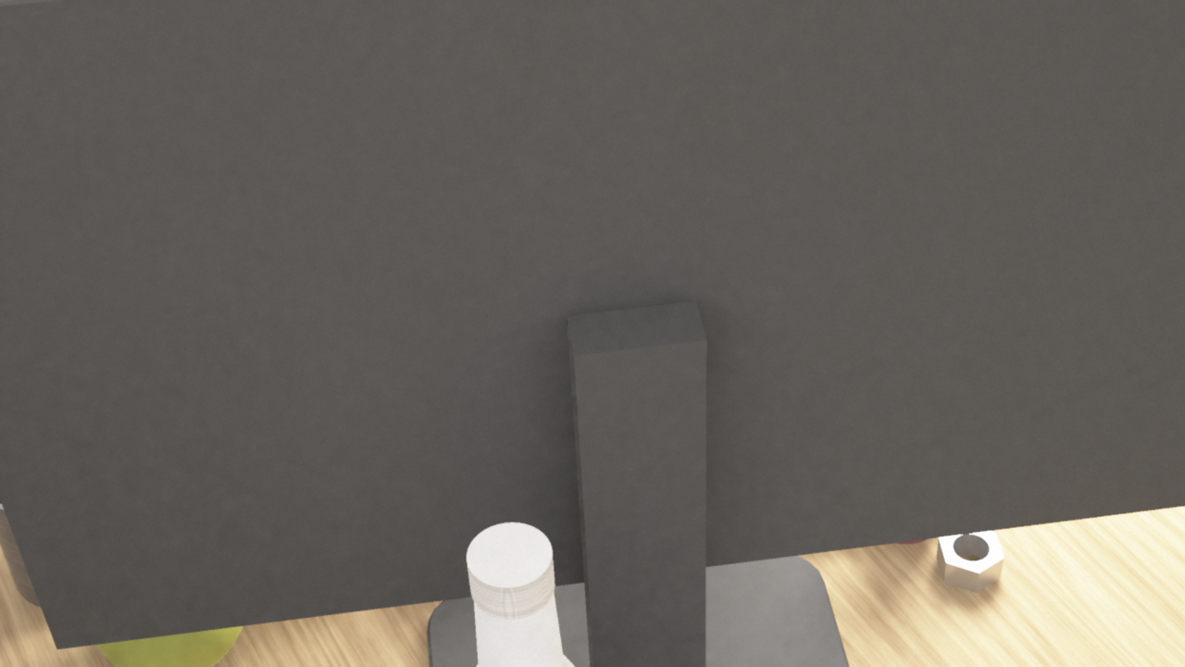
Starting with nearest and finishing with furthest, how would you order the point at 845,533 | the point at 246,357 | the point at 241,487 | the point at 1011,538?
the point at 246,357
the point at 241,487
the point at 845,533
the point at 1011,538

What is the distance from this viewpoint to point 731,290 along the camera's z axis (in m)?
0.759

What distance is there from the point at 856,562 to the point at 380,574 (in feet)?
0.979

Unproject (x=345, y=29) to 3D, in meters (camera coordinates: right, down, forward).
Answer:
(-0.089, -0.110, 0.652)

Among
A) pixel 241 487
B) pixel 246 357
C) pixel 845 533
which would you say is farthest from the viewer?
pixel 845 533

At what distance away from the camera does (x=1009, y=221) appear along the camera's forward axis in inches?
29.68

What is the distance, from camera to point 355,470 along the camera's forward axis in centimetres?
80.0

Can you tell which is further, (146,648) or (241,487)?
(146,648)

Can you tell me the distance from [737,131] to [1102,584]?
426 millimetres

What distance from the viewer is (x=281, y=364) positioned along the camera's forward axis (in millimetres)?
754

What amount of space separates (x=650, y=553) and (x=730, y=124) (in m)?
0.220

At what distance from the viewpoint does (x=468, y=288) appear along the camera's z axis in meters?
0.740

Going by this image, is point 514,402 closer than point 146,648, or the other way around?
point 514,402

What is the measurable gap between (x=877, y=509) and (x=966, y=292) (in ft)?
0.447

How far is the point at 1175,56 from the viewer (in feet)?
2.325

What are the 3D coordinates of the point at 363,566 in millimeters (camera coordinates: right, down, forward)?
(-107, 109, 843)

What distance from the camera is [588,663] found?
955mm

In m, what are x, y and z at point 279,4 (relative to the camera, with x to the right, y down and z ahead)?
(-0.112, -0.117, 0.642)

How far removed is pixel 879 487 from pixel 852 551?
0.570ft

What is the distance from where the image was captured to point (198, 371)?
750 mm

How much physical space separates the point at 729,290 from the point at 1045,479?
0.692ft

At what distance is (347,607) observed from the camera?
0.860 metres
